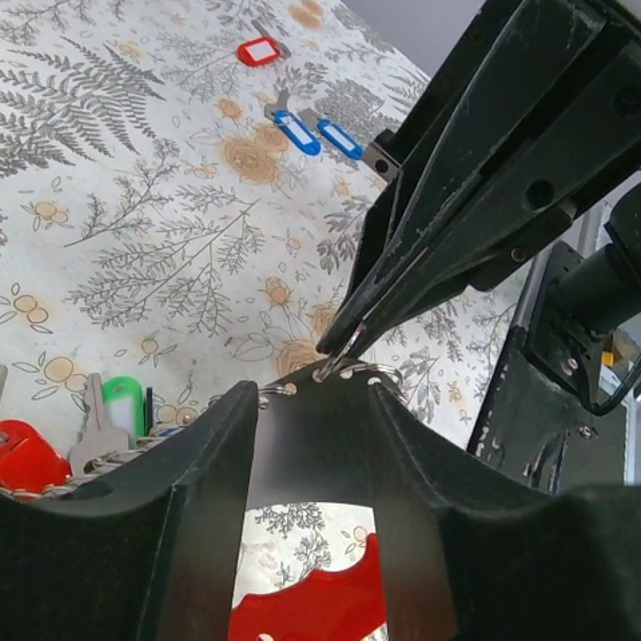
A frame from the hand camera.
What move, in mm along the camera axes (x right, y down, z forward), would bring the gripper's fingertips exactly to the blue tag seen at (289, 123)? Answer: (-22, -183, 268)
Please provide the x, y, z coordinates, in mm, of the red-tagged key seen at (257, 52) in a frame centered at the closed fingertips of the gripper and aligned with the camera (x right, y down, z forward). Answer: (-52, -258, 301)
